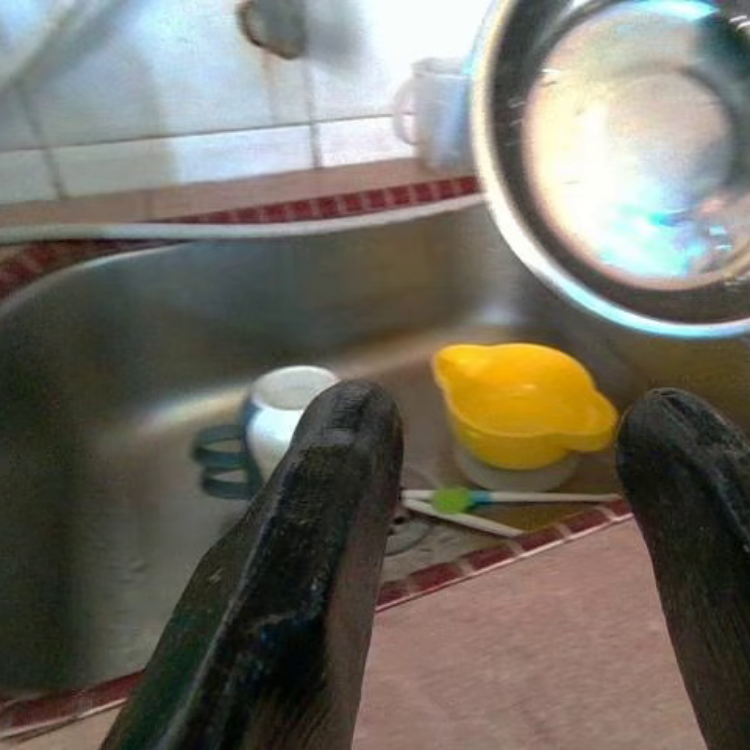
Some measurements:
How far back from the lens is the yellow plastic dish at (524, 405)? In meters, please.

Close to 0.455 m.

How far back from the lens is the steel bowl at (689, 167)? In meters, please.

Close to 0.232 m.

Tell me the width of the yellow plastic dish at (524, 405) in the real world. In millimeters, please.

Somewhere near 113 mm.

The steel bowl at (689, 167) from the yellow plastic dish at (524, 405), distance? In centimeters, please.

roughly 24.7 cm

